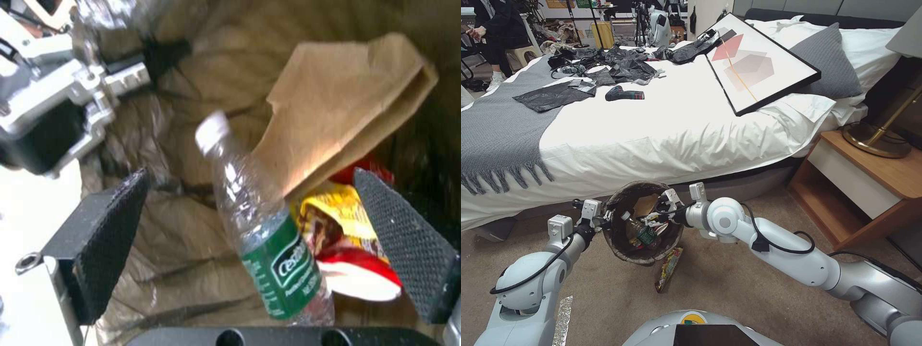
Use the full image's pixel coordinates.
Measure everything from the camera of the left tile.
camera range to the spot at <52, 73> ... 6 in.
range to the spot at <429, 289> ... 3 in.
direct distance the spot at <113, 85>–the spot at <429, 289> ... 8 in.
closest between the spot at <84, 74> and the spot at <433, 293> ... The spot at <433, 293>.
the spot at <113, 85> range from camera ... 7 in.
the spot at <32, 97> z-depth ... 6 in.
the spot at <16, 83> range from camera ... 6 in.
